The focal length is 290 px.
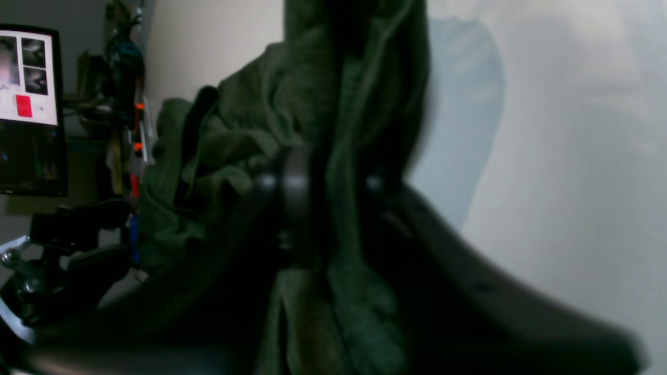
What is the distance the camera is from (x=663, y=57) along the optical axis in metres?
0.06

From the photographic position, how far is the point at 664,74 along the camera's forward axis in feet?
0.21

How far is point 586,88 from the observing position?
7.5 centimetres

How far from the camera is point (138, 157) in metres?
0.75

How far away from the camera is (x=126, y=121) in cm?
73.5

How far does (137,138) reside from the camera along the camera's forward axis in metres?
0.73
